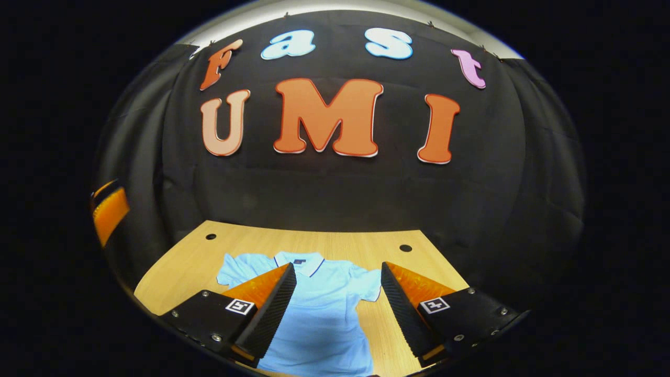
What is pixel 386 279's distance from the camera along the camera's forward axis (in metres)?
0.124

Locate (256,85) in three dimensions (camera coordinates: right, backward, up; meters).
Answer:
(-0.305, -0.457, 0.468)

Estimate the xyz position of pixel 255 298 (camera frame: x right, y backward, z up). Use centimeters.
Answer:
(-5.3, -8.0, -7.9)

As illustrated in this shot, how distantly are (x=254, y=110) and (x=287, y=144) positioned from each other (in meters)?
0.212

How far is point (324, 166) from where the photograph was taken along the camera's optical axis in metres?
0.587

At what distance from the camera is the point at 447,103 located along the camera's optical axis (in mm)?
458

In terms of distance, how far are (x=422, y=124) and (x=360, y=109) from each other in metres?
0.238

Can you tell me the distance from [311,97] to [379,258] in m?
0.678

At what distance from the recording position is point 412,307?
6.9cm

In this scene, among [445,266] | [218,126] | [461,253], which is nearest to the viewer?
[445,266]

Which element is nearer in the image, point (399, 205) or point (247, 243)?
point (247, 243)

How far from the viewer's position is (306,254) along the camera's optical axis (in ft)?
1.776

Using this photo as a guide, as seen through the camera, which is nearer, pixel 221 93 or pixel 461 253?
pixel 221 93

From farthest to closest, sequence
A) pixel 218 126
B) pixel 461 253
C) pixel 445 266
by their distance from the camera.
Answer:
pixel 461 253 → pixel 218 126 → pixel 445 266

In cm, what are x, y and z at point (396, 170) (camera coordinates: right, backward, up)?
(22.5, -58.8, 9.6)

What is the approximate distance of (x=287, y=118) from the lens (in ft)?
1.677

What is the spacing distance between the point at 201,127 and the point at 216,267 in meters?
0.660

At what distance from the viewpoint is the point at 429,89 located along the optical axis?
0.444 m

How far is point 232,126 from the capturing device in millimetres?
521

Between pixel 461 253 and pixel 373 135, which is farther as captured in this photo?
pixel 461 253

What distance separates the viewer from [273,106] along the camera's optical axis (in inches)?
19.50

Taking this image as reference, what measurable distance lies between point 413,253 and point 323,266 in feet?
1.114

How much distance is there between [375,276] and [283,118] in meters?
0.658
